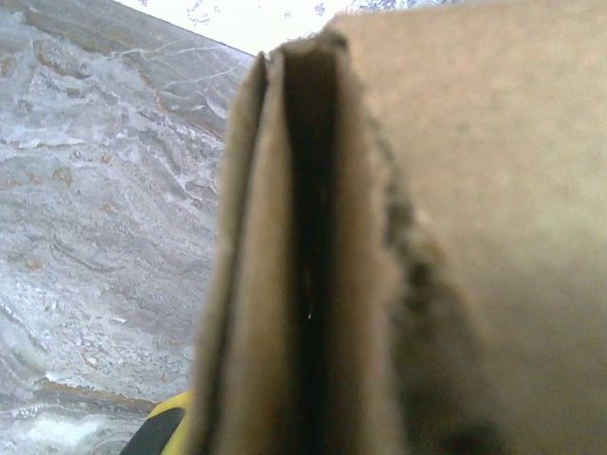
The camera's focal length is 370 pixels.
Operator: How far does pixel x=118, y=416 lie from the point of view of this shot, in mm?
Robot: 228 mm.
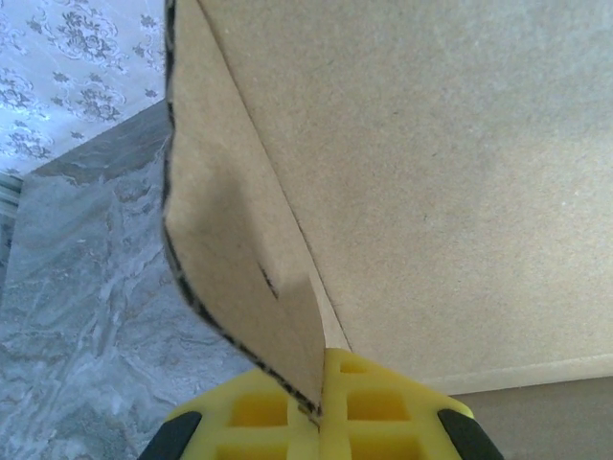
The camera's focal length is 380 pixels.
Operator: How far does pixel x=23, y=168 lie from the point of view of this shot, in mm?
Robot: 485 mm.
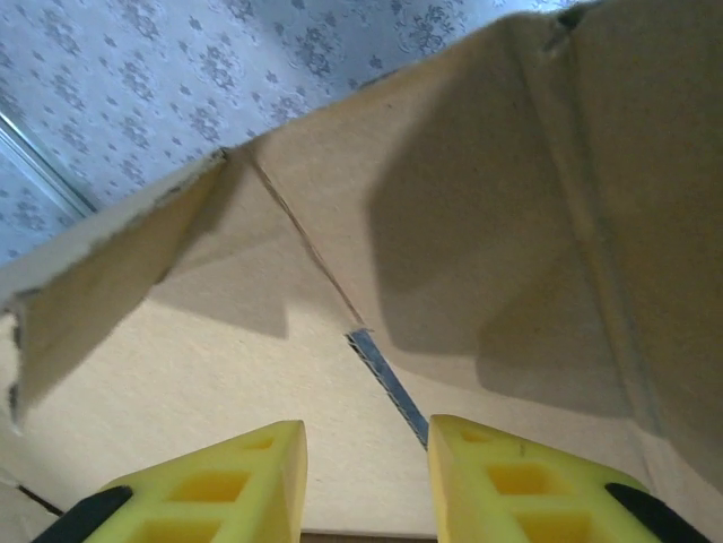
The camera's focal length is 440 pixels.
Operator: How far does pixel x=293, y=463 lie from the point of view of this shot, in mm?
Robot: 80 mm.
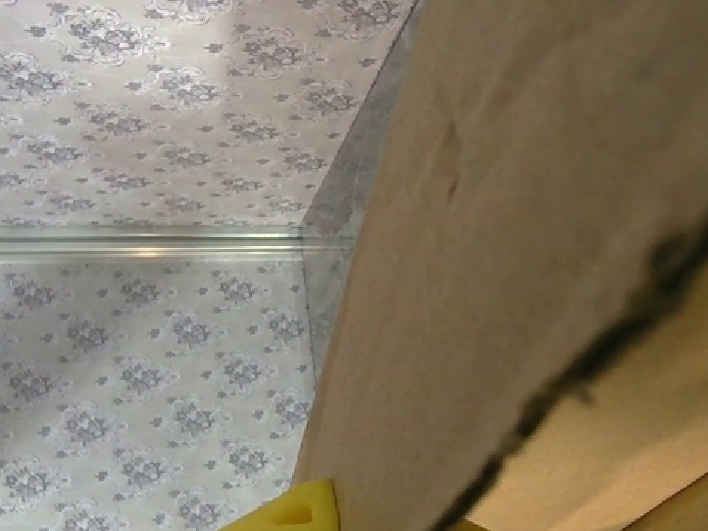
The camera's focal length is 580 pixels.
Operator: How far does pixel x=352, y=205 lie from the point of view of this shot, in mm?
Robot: 599 mm.
